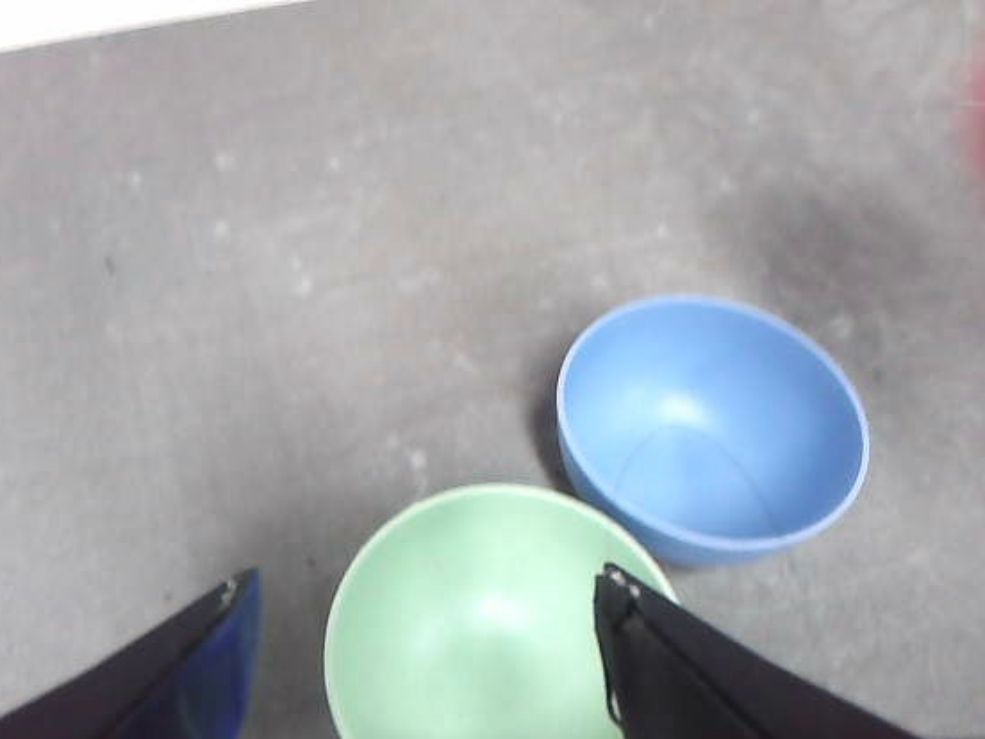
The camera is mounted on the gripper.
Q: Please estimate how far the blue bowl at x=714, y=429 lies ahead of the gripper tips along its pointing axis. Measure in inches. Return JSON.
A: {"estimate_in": 12.5}
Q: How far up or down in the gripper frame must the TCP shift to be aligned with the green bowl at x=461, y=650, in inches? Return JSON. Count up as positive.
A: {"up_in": -6.5}
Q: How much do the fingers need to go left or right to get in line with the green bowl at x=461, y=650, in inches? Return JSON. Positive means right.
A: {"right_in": 0.6}
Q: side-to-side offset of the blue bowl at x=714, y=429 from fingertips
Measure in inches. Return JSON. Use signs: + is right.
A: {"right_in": 6.4}
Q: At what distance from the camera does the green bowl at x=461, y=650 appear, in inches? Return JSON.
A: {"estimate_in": 15.4}
